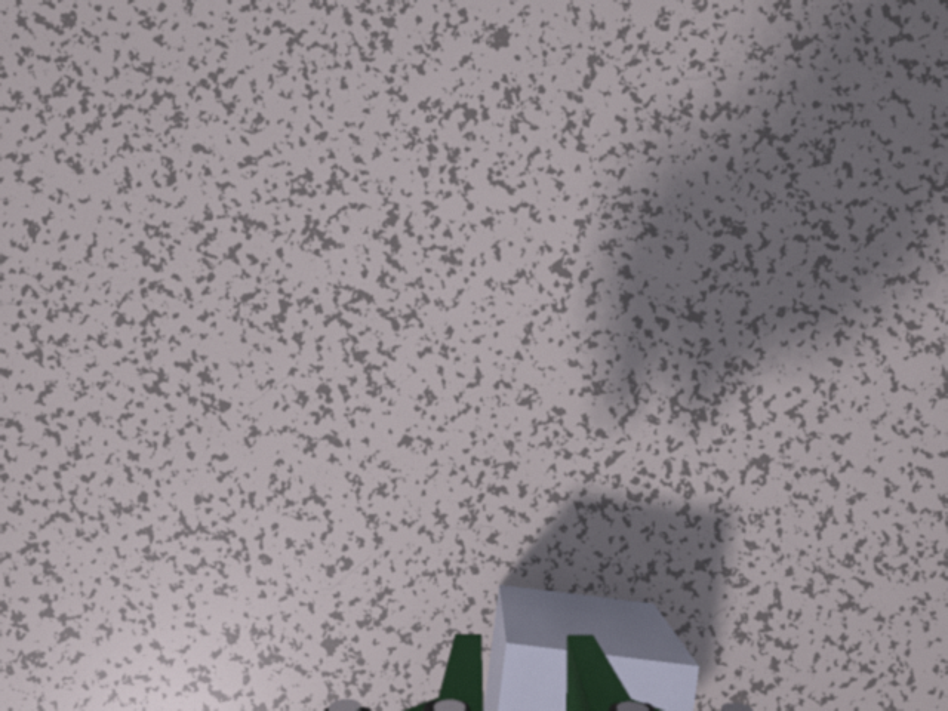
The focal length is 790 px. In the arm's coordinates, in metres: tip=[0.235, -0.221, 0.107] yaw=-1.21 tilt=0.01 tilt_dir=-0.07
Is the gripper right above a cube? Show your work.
Cube: at (544, 651)
Where the gripper would land: (504, 565)
Gap right in the image ≈ 0.008 m
Gap up in the image ≈ -0.007 m
Image right, in the arm's axes = (cos(yaw), sin(yaw)) = (cos(-1.21), sin(-1.21)) = (0.353, -0.936)
Image up, in the arm's axes = (-sin(yaw), cos(yaw)) = (0.936, 0.353)
Move = gap right × image right + gap up × image up = 0.008 × (0.353, -0.936) + (-0.007) × (0.936, 0.353) = (-0.004, -0.010) m
Goal = tip + move = (0.235, -0.221) + (-0.004, -0.010) = (0.231, -0.231) m
Length of the move = √((-0.004)² + (-0.010)²) = 0.011 m
Lined up (within 0.02 m)? 0.011 < 0.02, so yes
